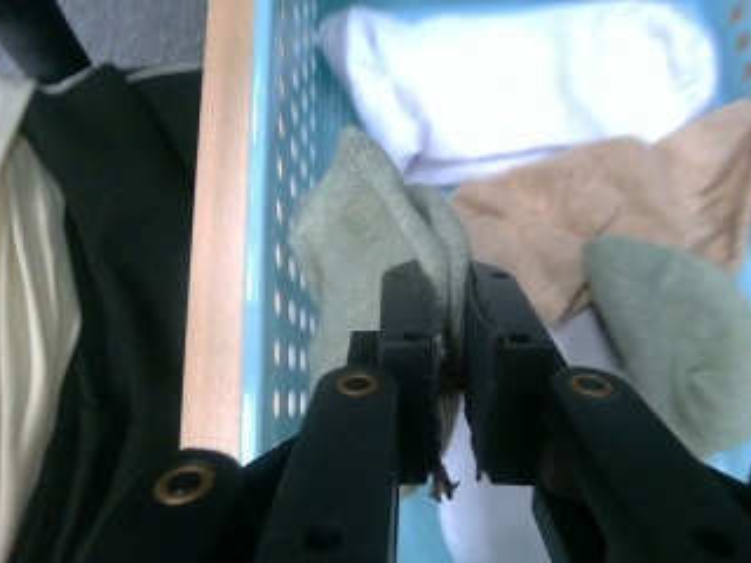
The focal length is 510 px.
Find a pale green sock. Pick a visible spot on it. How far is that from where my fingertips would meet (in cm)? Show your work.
Where the fingertips would meet: pixel (433, 310), depth ≈ 11.2 cm
Pale green sock: pixel (674, 310), depth ≈ 18.8 cm
Forward = object depth − fingertip depth = 18.8 − 11.2 = 7.6 cm
Right of the fingertips ≈ 9.5 cm
Down from the fingertips ≈ 0.5 cm
Straight-line distance = √(forward² + right² + down²) = √(7.6² + 9.5² + 0.5²) = 12.2 cm
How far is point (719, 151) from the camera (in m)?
0.216
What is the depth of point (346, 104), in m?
0.245
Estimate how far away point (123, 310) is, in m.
0.245
